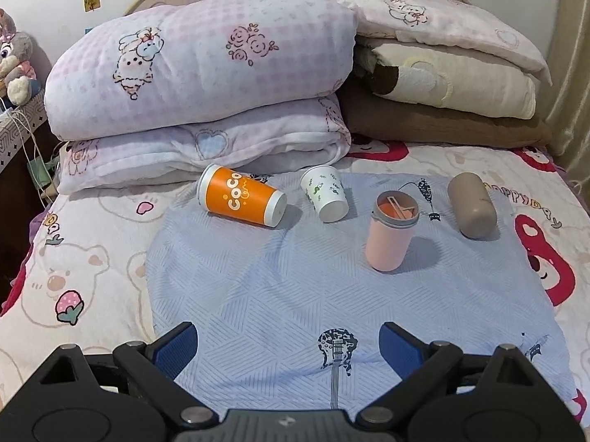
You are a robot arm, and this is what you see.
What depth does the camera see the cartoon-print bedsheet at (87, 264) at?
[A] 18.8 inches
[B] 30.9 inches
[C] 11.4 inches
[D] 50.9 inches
A
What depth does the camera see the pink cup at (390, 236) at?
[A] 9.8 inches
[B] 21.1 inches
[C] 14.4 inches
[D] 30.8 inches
C
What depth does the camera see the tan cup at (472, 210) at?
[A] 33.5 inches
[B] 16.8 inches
B
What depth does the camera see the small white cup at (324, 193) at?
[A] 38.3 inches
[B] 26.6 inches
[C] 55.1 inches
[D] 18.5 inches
D
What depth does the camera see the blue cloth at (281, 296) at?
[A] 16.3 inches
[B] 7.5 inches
A
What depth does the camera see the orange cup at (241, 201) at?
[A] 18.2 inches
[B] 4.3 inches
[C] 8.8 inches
A
